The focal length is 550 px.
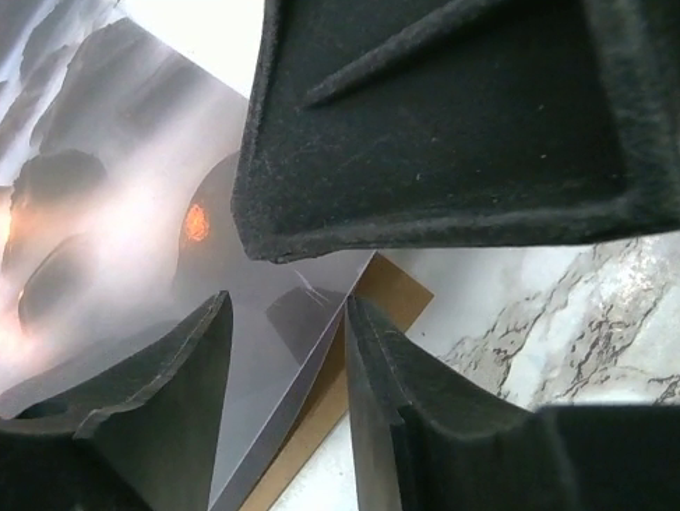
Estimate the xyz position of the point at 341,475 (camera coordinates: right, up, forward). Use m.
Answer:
(0.000, -0.076, 0.189)

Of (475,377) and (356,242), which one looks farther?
(475,377)

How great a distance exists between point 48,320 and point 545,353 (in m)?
0.188

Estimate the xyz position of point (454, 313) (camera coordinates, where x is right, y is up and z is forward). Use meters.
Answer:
(0.038, -0.019, 0.187)

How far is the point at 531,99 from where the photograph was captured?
0.061m

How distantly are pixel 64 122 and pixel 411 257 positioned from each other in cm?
15.6

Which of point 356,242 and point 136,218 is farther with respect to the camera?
point 136,218

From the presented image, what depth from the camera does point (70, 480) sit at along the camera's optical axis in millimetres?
50

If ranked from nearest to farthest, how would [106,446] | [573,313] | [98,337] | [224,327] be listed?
[106,446]
[224,327]
[573,313]
[98,337]

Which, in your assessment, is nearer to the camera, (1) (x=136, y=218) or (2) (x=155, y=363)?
(2) (x=155, y=363)

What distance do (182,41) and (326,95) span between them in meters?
0.162

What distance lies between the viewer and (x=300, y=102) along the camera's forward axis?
0.286ft

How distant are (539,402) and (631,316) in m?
0.040

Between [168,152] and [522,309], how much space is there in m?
0.144

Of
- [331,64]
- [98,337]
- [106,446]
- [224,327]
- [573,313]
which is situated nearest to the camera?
[106,446]

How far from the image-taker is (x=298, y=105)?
0.289 feet

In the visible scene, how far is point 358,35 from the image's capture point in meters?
0.074

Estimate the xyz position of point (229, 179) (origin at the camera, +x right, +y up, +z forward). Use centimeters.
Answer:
(-4.2, 2.9, 20.7)

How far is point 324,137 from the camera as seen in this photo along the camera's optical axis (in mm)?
87

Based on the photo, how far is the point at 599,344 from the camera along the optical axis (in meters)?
0.177

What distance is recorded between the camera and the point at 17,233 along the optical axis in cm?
22.3

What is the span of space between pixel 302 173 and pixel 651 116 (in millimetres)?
57

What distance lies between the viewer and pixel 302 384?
0.193 metres
